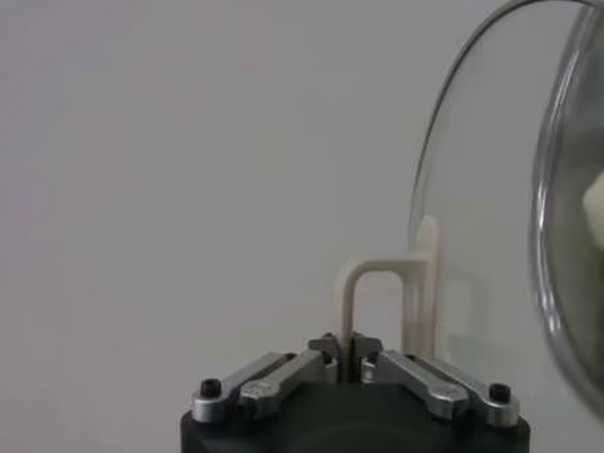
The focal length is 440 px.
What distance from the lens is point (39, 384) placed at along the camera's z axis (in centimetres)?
57.7

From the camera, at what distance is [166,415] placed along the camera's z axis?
565 mm

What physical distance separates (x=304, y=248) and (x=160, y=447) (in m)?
0.32

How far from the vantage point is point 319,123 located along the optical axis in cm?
54.9

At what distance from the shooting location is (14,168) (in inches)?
22.85

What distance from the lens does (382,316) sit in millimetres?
540

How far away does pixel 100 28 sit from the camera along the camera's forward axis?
579 mm

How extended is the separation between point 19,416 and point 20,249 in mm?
215

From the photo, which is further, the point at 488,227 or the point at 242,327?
the point at 242,327

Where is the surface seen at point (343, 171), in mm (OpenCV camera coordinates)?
(52, -69, 546)

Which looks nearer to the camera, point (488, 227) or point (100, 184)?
point (488, 227)

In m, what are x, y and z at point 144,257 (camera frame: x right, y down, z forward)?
(-0.200, 0.040, 0.570)

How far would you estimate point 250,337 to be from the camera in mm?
556

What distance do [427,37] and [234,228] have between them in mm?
335

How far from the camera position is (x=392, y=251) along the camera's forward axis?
538 millimetres

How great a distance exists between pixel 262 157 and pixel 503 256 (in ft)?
1.04

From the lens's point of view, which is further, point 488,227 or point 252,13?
point 252,13

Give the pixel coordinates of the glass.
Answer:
(484, 187)
